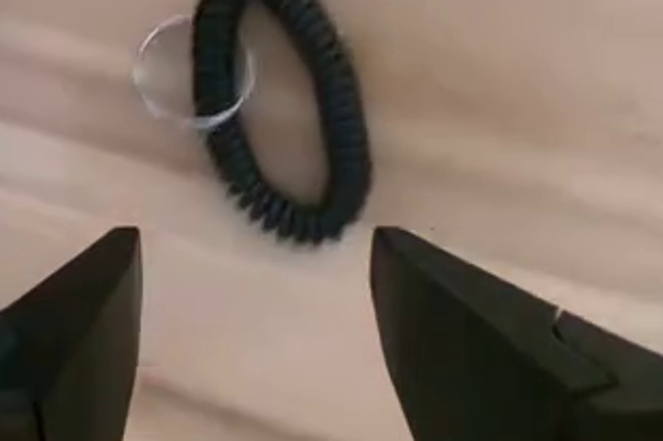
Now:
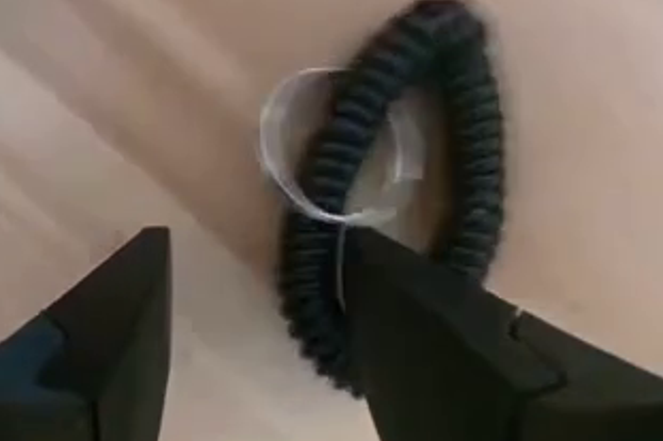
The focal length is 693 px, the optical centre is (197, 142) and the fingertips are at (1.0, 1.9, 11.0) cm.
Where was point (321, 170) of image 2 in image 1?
[205, 95]
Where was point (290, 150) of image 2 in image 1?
[183, 90]
